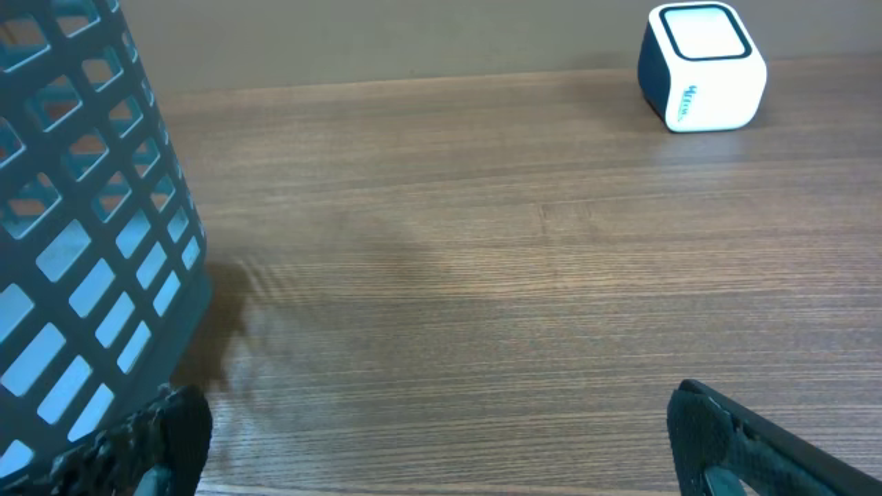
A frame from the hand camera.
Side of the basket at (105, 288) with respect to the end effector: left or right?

Left!

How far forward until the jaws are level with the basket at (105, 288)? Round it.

Roughly 4 inches.

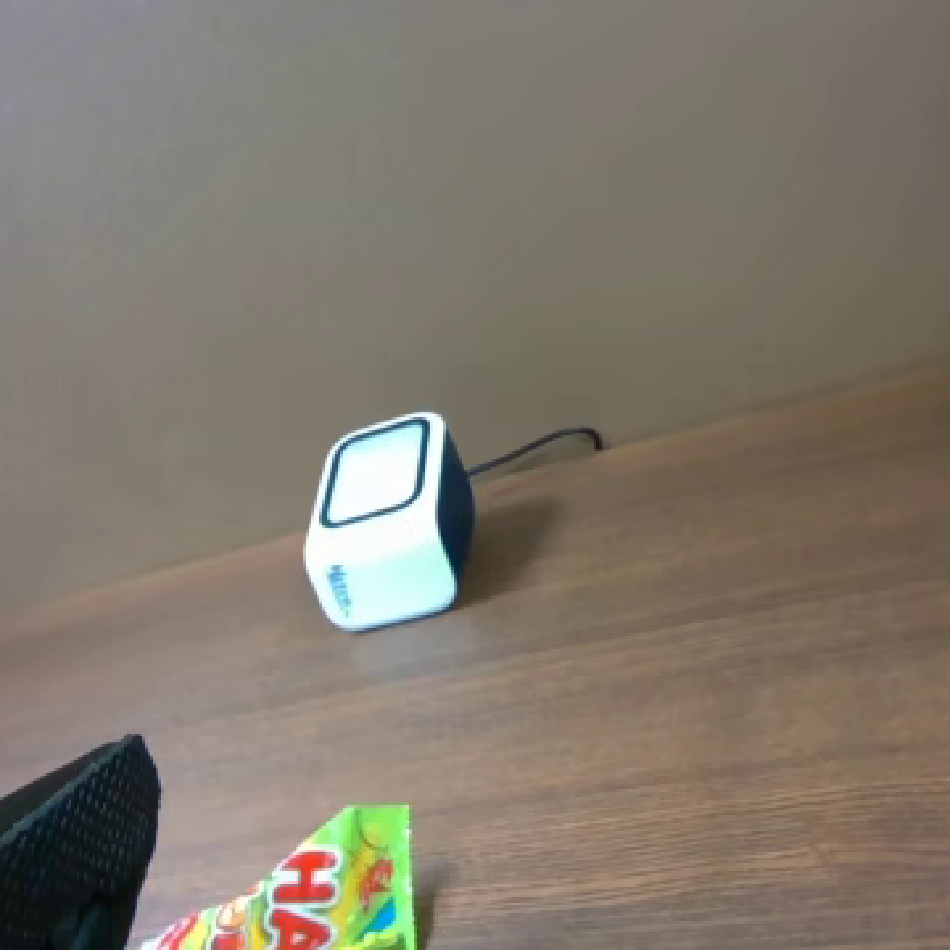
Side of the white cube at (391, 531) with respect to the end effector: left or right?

Left!

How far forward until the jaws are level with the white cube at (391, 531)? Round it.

Roughly 15 inches.

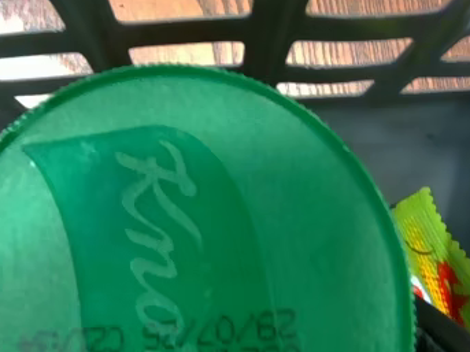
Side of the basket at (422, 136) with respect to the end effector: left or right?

Right!

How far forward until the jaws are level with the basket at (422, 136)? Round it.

Roughly 2 inches.

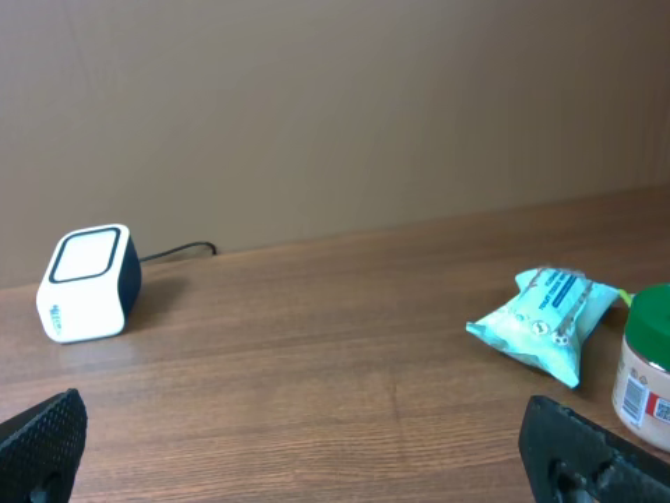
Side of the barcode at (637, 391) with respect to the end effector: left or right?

Right!

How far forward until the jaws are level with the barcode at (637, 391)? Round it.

Roughly 6 inches.

